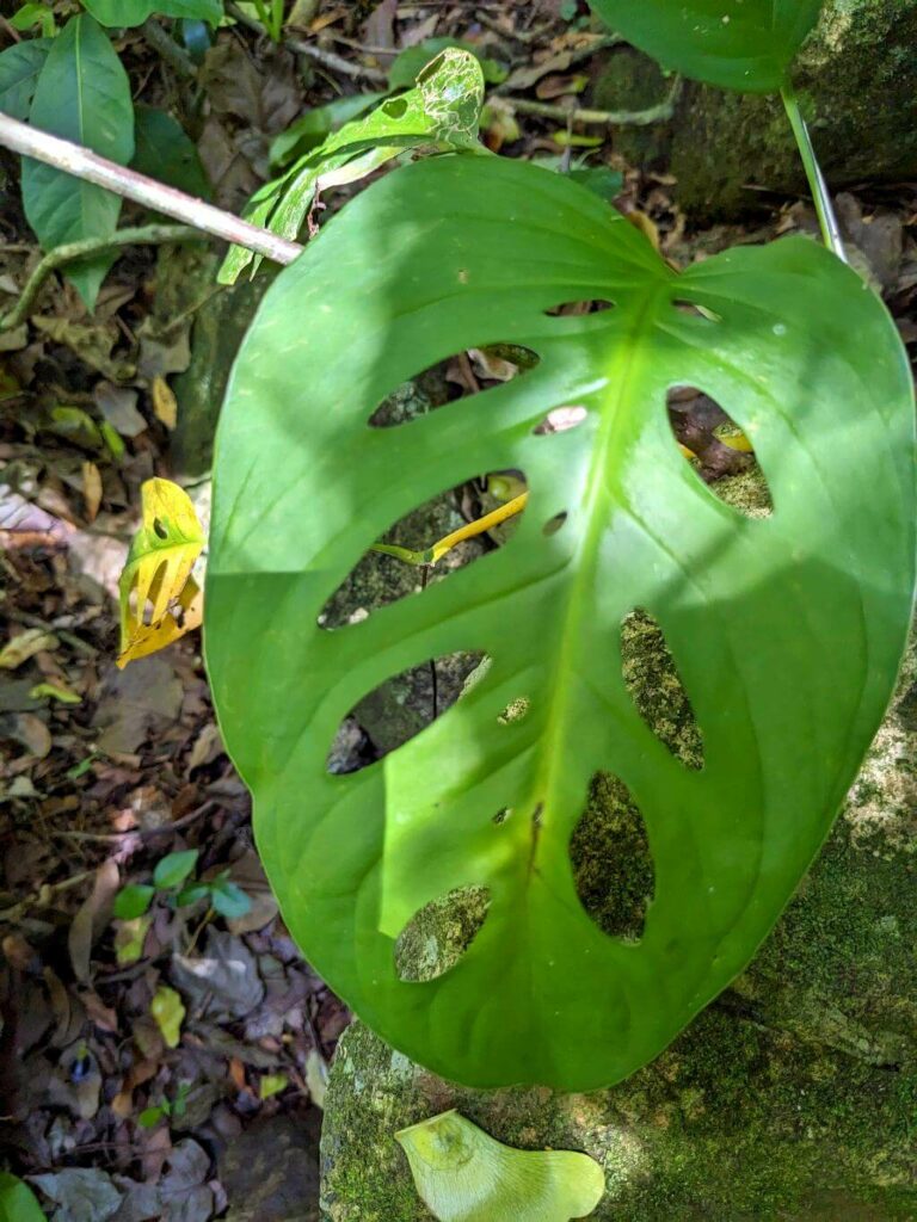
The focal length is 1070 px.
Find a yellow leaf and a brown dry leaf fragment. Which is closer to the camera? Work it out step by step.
Yellow leaf: pixel (161, 572), depth ≈ 52.5 cm
Brown dry leaf fragment: pixel (92, 919), depth ≈ 69.1 cm
Comparison: 52.5 < 69.1
Answer: yellow leaf
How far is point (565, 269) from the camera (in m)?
0.365
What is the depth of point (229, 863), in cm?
69.8
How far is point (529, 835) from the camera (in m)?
0.338
